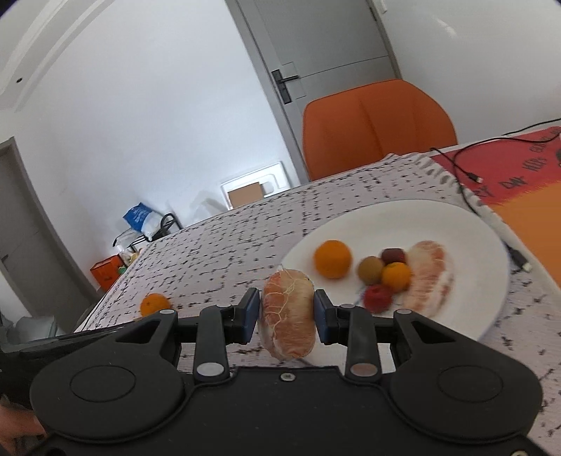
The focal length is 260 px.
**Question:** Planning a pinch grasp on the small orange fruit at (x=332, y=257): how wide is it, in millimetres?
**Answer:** 36 millimetres

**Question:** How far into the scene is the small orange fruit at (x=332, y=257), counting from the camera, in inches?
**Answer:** 9.5 inches

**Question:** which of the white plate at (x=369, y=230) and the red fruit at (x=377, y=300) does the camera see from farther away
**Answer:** the white plate

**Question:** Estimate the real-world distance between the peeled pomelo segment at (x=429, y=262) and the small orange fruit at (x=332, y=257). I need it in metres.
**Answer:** 0.090 metres

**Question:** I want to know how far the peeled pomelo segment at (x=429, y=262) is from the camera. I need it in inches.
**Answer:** 7.8 inches

